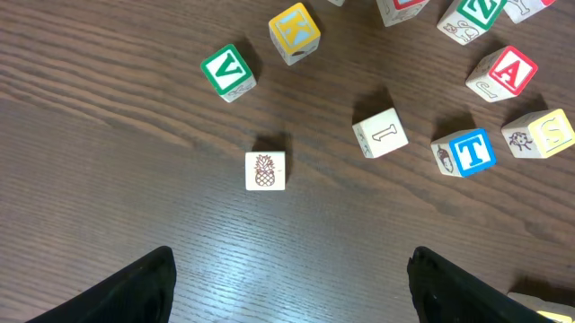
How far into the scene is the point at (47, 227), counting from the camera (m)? It's 0.256 meters away.
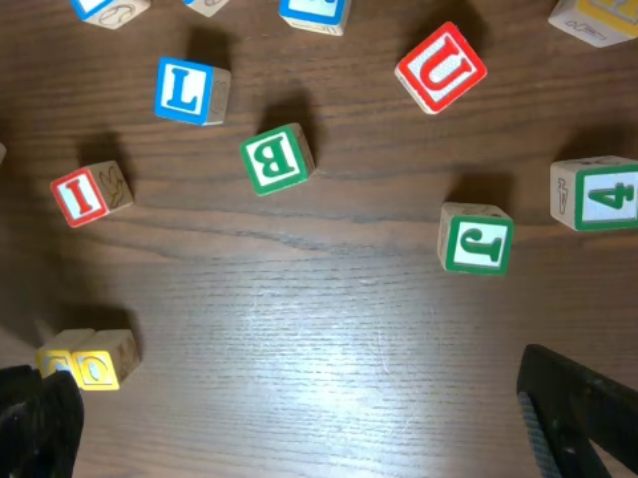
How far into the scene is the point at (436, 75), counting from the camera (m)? It's 0.203 meters away.
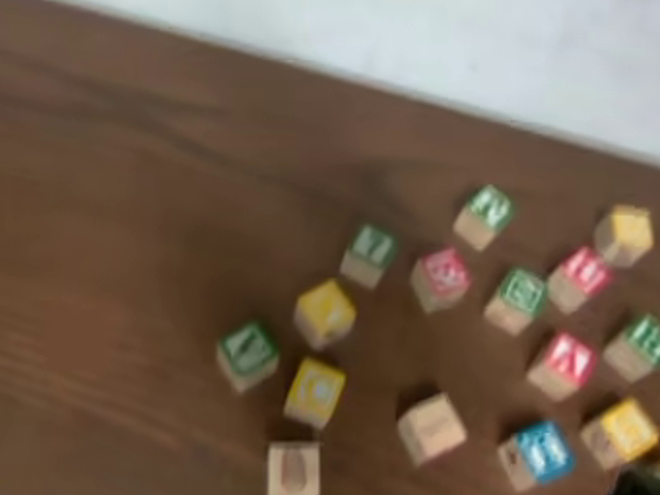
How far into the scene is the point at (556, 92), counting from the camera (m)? It's 0.551 meters away.
